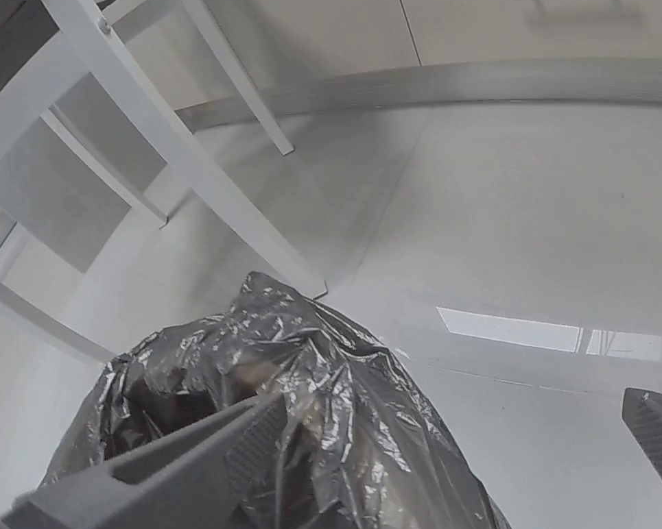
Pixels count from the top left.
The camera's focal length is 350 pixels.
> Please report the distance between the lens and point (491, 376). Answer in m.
0.316m
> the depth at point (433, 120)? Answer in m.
0.575m
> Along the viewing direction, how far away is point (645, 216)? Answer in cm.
29.9cm
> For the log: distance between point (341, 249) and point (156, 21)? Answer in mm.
464mm
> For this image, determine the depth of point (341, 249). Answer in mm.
503mm
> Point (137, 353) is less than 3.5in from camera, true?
nope
